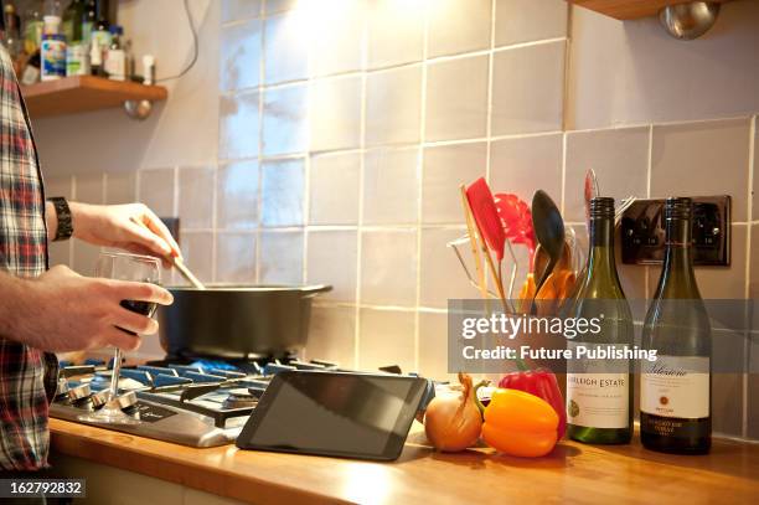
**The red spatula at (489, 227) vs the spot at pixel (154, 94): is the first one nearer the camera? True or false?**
True

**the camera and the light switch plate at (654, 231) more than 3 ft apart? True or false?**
True

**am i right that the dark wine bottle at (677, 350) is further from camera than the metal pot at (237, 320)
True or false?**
False

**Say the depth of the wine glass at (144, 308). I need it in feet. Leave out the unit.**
4.8

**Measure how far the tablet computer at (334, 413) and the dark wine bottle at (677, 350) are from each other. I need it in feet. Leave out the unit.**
1.4

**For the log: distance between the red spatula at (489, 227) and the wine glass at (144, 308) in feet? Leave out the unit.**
1.6

